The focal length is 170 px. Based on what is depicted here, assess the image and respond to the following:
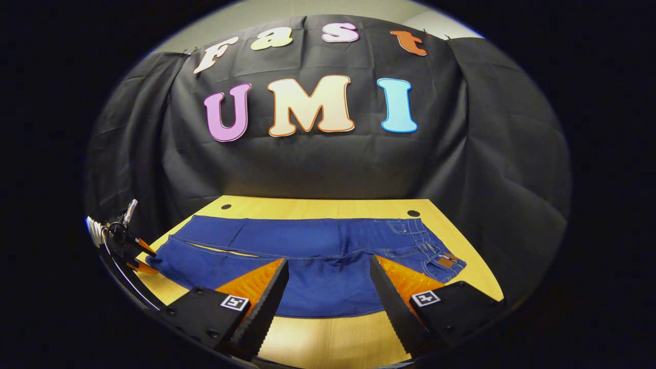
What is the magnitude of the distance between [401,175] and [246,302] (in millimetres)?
810

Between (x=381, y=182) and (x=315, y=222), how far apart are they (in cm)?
38.9

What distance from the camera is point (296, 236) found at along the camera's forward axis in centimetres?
50.0

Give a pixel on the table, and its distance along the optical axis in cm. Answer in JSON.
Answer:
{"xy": [318, 205], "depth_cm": 71.6}

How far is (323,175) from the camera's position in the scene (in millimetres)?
745

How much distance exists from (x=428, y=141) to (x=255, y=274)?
0.873 metres

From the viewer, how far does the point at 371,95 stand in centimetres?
61.1

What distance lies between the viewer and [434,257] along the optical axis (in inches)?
13.20

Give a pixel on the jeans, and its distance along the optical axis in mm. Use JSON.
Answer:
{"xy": [307, 246], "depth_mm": 453}

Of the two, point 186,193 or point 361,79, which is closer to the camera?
point 361,79

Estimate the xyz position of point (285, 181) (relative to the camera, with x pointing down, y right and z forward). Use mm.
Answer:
(-41, -196, 757)

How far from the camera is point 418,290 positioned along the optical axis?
0.080 m

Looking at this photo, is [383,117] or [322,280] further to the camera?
[383,117]

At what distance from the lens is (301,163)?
72.4cm

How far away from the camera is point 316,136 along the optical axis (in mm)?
678

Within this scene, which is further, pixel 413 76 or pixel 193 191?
pixel 193 191

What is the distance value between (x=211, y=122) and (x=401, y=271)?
3.097ft

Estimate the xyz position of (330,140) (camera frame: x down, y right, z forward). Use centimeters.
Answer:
(-23.4, 1.3, 68.5)

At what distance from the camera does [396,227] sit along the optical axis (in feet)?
1.633
